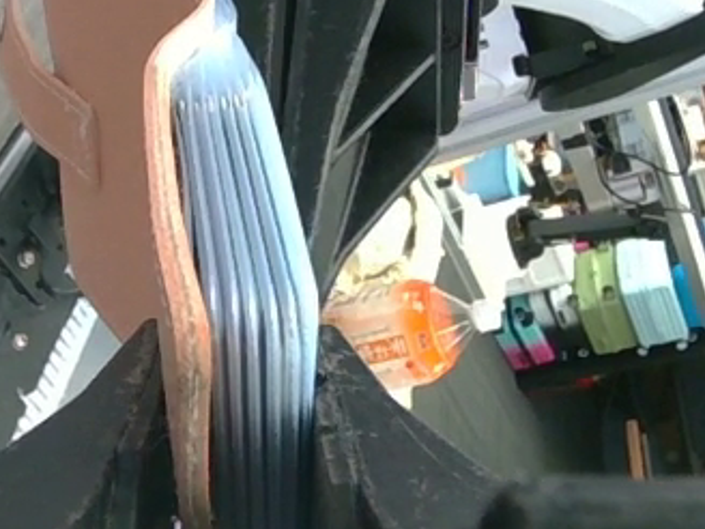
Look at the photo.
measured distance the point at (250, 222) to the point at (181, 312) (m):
0.015
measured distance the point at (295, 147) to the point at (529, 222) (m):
1.449
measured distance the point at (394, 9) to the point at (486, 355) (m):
4.496
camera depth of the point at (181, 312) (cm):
11.2
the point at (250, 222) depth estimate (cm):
11.8
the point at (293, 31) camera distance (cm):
17.7
